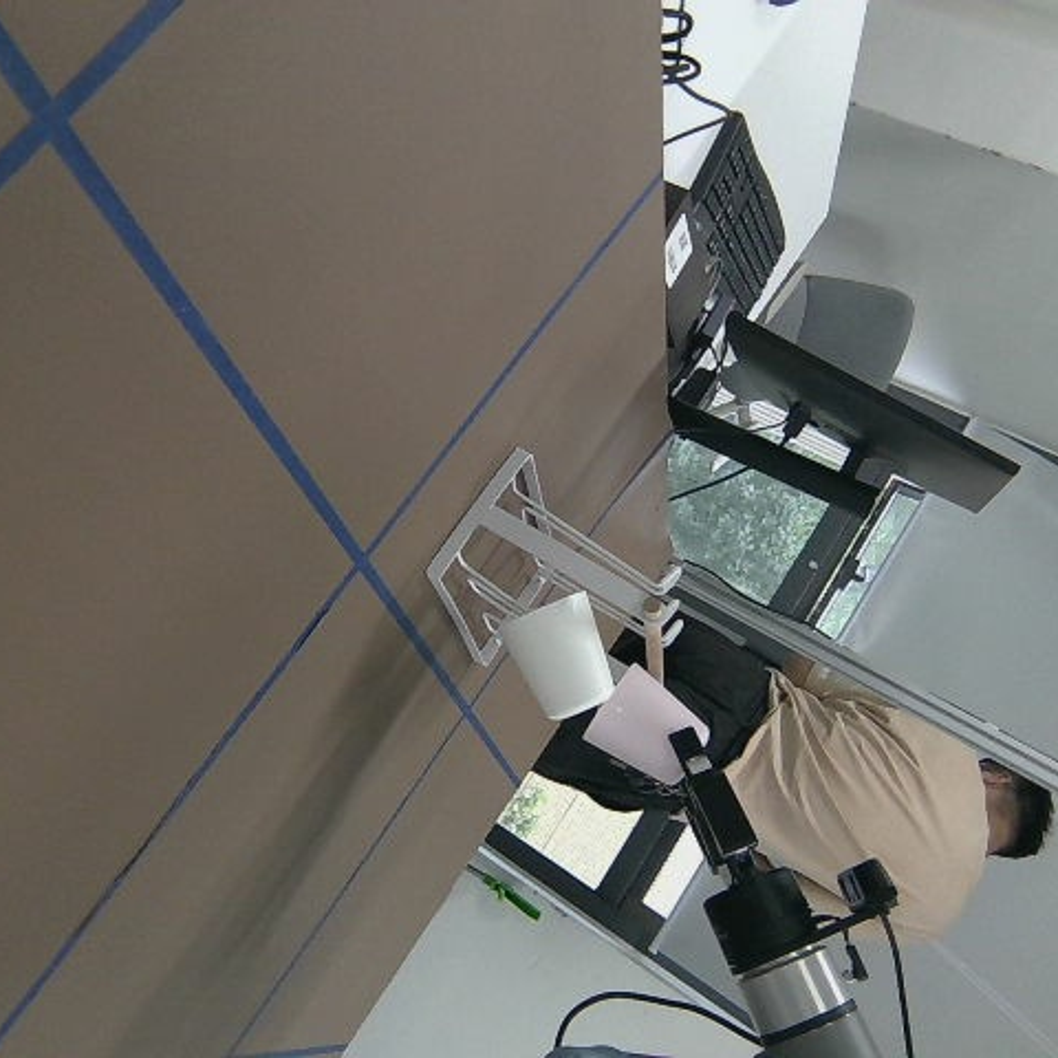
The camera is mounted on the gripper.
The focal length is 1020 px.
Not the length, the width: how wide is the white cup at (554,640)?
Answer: Roughly 6.4 cm.
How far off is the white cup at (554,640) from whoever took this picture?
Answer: About 76.9 cm.
